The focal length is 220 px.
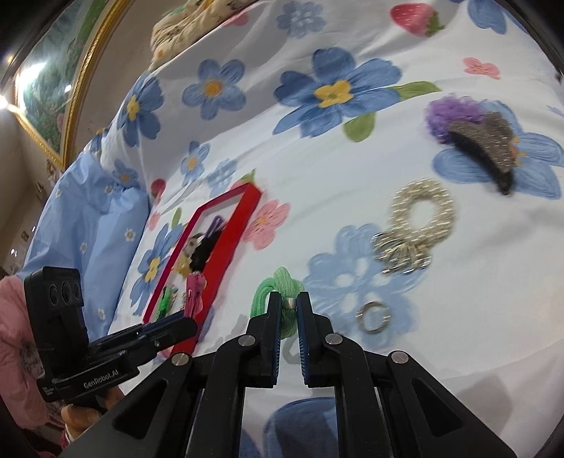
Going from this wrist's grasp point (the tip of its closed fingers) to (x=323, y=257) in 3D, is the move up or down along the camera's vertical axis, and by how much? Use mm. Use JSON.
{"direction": "up", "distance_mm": 22}

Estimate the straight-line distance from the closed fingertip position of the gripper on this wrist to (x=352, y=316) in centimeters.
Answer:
5.6

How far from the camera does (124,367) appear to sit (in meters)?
0.096

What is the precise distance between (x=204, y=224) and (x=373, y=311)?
37.8cm

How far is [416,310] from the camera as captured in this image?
0.122 m

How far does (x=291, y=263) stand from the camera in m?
0.218

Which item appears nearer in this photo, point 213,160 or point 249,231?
point 249,231

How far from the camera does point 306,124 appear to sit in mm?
355

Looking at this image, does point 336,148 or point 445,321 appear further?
point 336,148

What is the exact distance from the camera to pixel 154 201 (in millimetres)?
725

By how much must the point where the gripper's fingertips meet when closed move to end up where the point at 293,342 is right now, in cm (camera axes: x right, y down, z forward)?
(0.5, 4.8, 4.0)

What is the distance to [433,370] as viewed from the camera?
0.092 meters

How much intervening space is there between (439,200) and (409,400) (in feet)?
0.500

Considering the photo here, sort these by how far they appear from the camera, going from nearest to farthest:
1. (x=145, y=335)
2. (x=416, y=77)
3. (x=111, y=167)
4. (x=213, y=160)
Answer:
(x=145, y=335) → (x=416, y=77) → (x=213, y=160) → (x=111, y=167)

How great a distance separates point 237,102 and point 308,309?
1.678 feet

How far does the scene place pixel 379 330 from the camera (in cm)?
13.2

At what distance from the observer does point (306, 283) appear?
7.64 inches

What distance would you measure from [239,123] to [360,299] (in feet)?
1.630

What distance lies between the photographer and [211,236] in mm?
324

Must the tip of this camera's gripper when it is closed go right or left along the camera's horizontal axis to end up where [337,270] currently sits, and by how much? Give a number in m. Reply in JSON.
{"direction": "right", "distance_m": 0.042}

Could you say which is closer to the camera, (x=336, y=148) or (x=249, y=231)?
(x=336, y=148)

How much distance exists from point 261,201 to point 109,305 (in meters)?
0.677

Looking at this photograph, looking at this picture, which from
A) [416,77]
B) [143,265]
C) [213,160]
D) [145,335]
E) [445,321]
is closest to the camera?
[445,321]

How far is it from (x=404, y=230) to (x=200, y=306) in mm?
186

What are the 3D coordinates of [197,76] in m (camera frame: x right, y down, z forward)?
(-0.222, -0.412, 0.392)

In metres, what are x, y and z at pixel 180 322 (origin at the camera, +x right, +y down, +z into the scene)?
(-0.090, 0.068, 0.159)

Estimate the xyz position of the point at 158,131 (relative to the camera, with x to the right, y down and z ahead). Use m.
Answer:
(-0.384, -0.332, 0.507)
